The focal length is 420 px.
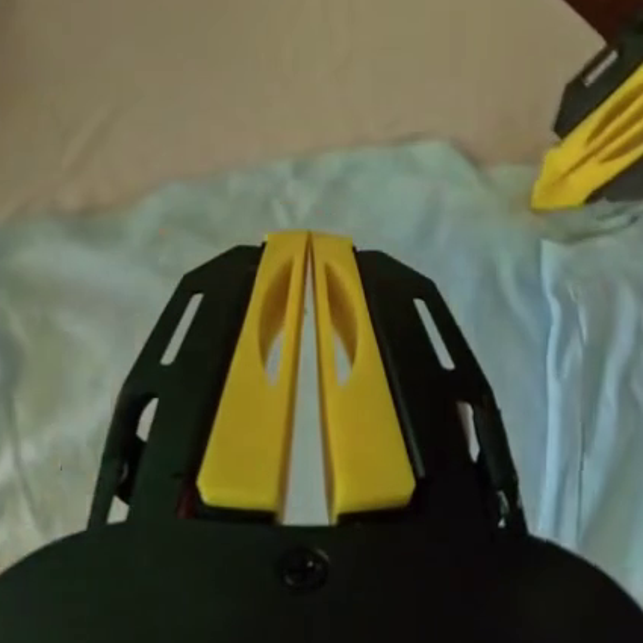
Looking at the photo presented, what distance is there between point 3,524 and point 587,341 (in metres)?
0.327

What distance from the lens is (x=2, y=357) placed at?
0.189 meters

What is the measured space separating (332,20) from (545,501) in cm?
31.2

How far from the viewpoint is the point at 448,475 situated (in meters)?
0.069

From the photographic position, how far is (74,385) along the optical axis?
0.635 ft

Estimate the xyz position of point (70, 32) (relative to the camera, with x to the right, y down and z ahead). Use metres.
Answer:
(-0.173, -0.189, 0.212)

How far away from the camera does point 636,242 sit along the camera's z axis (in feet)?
0.679

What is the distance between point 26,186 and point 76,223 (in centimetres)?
4.4

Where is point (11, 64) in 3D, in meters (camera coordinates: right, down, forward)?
(-0.214, -0.165, 0.205)

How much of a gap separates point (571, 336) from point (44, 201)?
296 millimetres

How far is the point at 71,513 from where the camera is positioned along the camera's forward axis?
0.609ft

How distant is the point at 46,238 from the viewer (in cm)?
19.9

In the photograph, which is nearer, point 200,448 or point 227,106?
point 200,448

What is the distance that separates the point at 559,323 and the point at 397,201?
107 millimetres

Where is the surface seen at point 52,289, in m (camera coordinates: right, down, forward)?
(-0.141, -0.012, 0.197)

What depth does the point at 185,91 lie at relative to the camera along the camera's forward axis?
0.707 feet

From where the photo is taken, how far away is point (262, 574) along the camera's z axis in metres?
0.051

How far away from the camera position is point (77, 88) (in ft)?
0.685

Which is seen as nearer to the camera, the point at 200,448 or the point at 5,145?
the point at 200,448

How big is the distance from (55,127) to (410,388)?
248mm

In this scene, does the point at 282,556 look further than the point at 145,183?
No
